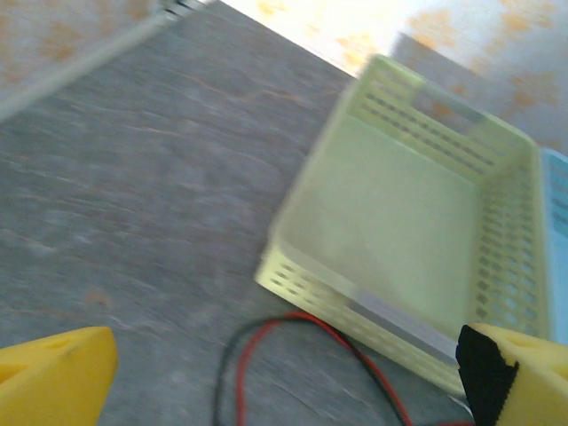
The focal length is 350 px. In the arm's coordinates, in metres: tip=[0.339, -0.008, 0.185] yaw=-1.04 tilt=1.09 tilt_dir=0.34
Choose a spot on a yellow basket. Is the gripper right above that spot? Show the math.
Yellow basket: at (406, 239)
Where the gripper would land: (199, 406)
Gap right in the picture ≈ 0.190 m
Gap up in the picture ≈ 0.158 m
Picture right, in the arm's axes = (cos(yaw), sin(yaw)) = (cos(-1.04), sin(-1.04)) = (0.506, -0.862)
Picture up, in the arm's axes = (-sin(yaw), cos(yaw)) = (0.862, 0.506)
Move = gap right × picture right + gap up × picture up = 0.190 × (0.506, -0.862) + 0.158 × (0.862, 0.506) = (0.232, -0.084) m
New position = tip + move = (0.339, -0.008) + (0.232, -0.084) = (0.571, -0.092) m
Distance to move = √(0.232² + (-0.084)²) = 0.247 m
Lined up (within 0.02 m)? 0.247 ≥ 0.02, so no
